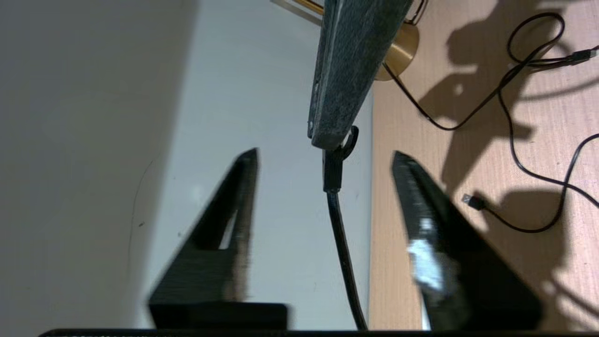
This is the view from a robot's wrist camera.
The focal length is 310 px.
The distance from the camera to pixel (108, 94) is 37 centimeters.
Weighing pixel (361, 147) against pixel (446, 149) for camera distance, the nearer is pixel (446, 149).
The image puts pixel (479, 142) at a depth of 42 centimeters.
Of pixel (449, 148) and pixel (121, 269), the shallower in depth is pixel (121, 269).
In the real scene, pixel (53, 239) and pixel (121, 269) are separated by 7 centimeters, point to point.
The camera's distance to pixel (53, 239) comes out to 32 centimeters.
Pixel (108, 94) and pixel (479, 142) are 49 centimeters apart.
